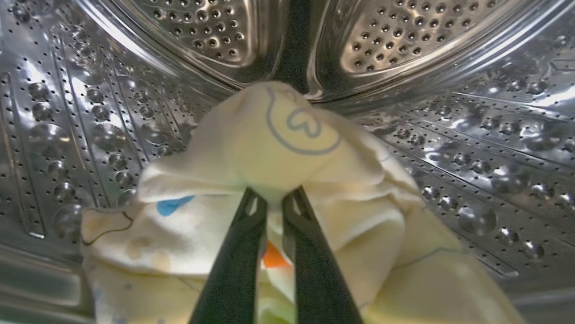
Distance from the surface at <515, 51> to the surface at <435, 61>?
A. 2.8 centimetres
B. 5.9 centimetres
B

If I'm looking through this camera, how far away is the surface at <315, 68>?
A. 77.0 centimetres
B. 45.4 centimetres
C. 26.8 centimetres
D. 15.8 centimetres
C

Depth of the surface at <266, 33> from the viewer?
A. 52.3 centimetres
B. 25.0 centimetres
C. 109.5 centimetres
B

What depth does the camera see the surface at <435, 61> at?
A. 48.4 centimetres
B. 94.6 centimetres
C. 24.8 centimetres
C

